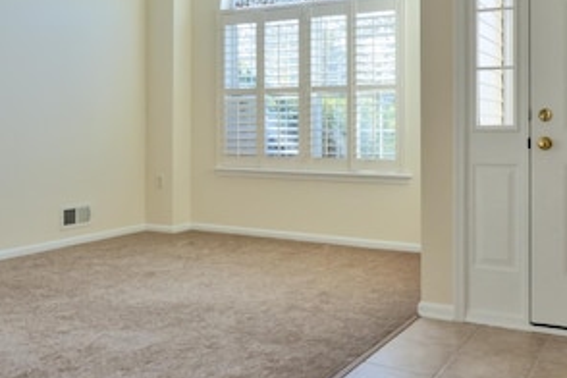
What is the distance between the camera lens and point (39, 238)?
5436 mm

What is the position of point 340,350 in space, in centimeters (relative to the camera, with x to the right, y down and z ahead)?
(29, 75, 281)

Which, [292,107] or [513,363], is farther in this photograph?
[292,107]

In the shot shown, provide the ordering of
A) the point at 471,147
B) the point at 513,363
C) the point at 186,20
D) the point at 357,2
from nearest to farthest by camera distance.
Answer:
the point at 513,363
the point at 471,147
the point at 357,2
the point at 186,20

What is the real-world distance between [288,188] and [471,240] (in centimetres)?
273

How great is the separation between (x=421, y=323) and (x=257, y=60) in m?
3.36

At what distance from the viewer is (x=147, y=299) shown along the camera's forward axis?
3836 millimetres

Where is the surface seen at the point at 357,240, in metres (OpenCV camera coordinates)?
(0.68, 0.44, 5.13)

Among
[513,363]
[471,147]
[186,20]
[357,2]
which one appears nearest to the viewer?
[513,363]

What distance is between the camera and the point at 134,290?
13.4ft

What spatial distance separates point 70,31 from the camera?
545 centimetres

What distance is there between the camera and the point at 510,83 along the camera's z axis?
9.16ft

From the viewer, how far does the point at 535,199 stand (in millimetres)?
2751

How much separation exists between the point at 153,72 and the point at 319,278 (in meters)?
3.05

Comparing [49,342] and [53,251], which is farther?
[53,251]

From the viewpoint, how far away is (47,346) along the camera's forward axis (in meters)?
3.14

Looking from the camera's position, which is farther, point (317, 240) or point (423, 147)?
point (317, 240)

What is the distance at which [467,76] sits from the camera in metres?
2.89

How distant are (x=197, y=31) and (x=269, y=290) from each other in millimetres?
3145

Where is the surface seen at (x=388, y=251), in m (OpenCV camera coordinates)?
(0.91, 0.52, 4.90)

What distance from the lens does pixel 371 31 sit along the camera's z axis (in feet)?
16.0

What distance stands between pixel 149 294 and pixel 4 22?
2.63 m

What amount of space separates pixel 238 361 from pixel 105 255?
8.84 ft
